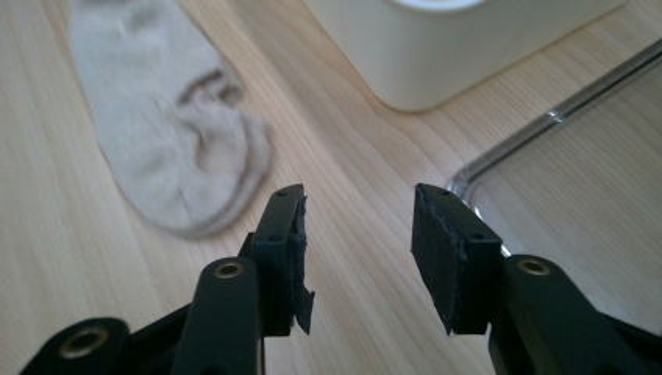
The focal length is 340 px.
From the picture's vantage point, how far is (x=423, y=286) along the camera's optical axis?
0.519 feet

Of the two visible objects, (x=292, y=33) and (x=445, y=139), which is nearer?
(x=445, y=139)

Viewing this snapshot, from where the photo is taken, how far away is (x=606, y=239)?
158 mm

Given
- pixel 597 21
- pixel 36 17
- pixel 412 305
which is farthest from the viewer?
pixel 36 17

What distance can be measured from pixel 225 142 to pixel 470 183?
0.447 feet

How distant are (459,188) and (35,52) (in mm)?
293

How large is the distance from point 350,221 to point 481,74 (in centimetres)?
10.6

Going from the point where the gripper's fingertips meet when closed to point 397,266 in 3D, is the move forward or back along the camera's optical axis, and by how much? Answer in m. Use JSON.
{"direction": "forward", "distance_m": 0.050}

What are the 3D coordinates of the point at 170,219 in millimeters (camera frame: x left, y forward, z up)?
(85, 180, -17)

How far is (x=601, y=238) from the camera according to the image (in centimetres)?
15.9

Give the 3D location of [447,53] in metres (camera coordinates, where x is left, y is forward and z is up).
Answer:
(-0.050, 0.145, 0.057)

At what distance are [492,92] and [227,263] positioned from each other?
18.4 centimetres

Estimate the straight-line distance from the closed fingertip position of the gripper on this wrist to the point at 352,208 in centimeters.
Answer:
6.3

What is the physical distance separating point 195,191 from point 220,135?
36mm

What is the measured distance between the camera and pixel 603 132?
180 mm

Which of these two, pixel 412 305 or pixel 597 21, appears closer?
pixel 412 305

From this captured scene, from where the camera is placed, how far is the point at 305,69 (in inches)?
8.33

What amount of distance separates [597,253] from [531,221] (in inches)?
1.21

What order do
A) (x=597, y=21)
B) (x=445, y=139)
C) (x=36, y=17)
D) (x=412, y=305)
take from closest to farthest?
1. (x=412, y=305)
2. (x=445, y=139)
3. (x=597, y=21)
4. (x=36, y=17)

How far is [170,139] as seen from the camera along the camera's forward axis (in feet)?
0.651

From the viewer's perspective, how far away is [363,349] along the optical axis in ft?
0.492

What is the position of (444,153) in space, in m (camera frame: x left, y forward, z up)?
(-0.061, 0.183, 0.018)

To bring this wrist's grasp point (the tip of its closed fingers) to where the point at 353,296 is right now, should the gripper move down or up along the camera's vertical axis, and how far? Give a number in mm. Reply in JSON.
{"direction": "down", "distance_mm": 44}

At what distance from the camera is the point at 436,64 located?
5.90 inches

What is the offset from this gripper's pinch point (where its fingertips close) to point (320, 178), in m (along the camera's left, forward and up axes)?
(0.014, 0.070, 0.011)

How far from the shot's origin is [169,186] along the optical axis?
18.7cm

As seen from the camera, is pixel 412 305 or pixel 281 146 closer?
pixel 412 305
